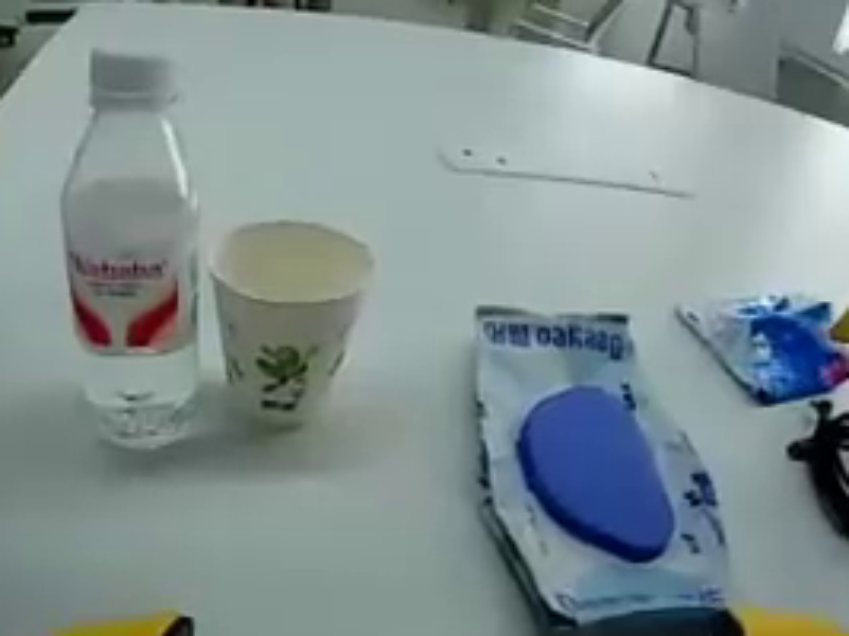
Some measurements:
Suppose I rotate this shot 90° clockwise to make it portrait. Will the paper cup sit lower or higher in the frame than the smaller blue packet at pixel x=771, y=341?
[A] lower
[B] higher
B
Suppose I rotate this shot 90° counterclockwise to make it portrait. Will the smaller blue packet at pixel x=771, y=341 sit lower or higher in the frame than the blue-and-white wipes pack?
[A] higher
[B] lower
A
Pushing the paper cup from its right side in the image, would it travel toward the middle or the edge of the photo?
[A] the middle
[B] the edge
B
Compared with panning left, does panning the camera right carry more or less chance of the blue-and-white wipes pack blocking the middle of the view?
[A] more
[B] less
A
